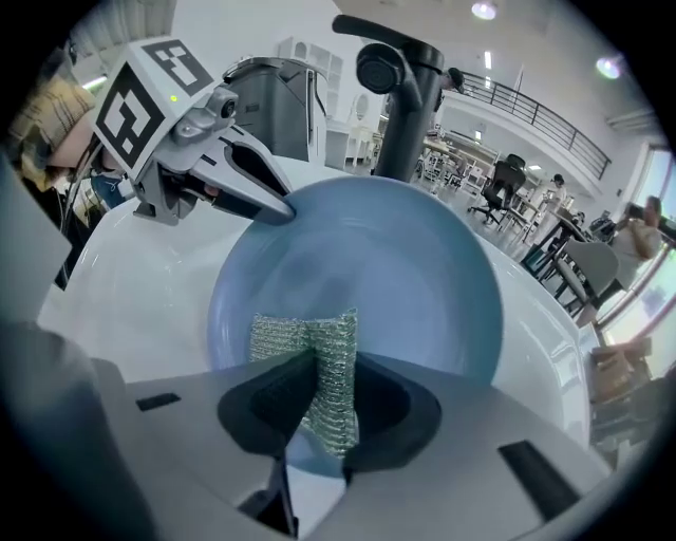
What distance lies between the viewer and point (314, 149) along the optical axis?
3.372 feet

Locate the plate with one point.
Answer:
(400, 263)

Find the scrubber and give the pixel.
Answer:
[336, 373]

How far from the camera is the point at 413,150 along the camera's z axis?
120mm

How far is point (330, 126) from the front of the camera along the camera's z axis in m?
1.660

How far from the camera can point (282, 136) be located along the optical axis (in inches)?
31.22

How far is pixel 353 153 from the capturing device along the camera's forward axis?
2.629 metres

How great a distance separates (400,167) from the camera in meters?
0.133

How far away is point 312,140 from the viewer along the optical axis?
3.145 ft
